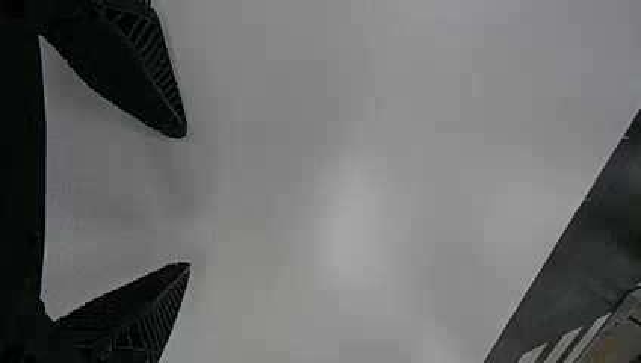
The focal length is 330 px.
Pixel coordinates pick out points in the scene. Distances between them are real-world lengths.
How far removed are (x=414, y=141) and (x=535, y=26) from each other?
0.13 metres

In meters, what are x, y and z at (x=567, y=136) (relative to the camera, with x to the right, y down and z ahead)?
(0.259, -0.046, 0.340)

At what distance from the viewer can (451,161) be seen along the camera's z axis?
0.28 metres

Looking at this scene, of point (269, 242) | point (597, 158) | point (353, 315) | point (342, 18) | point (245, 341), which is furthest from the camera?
point (597, 158)

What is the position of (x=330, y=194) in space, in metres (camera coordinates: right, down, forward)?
(0.007, 0.010, 0.237)

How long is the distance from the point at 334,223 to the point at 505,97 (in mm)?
176

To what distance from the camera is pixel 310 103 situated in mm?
199

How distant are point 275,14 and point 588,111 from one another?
0.34m

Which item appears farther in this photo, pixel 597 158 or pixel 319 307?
pixel 597 158

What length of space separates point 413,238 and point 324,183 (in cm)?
12.2

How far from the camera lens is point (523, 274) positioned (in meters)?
0.45

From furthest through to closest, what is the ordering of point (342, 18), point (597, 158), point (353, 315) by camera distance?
point (597, 158), point (353, 315), point (342, 18)

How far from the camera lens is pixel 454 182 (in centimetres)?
29.2

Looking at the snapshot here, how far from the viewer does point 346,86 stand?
20.4 cm

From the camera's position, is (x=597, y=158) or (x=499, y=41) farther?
(x=597, y=158)

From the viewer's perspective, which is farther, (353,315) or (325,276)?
(353,315)

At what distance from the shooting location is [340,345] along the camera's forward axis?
1.089 ft

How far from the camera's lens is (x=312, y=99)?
0.20 m

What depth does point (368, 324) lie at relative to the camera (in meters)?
0.34

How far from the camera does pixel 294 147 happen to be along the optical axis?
0.681 ft

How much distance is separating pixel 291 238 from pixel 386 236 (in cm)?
9.1

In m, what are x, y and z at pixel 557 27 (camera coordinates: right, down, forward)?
(0.189, -0.122, 0.259)

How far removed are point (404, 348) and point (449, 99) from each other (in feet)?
1.00
